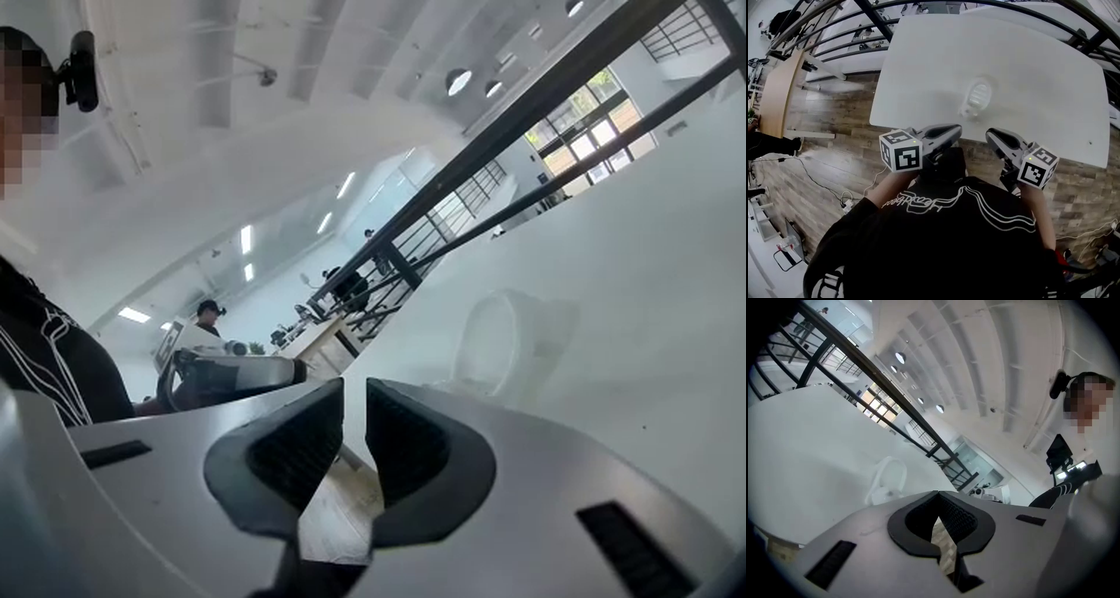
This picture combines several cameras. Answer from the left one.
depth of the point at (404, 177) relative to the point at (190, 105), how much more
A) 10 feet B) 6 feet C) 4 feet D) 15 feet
D)
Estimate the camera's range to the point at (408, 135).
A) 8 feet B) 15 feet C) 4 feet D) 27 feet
B)
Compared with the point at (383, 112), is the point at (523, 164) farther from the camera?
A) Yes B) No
A)
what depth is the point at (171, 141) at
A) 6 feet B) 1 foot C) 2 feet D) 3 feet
A)
